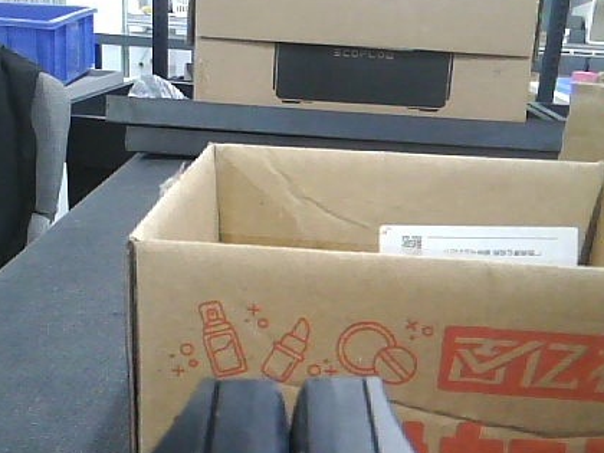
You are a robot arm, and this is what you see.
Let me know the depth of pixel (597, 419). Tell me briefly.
Around 9.0 inches.
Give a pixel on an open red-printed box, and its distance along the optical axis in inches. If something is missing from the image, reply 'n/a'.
(410, 325), 8.8 inches
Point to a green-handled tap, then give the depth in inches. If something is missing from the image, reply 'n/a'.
n/a
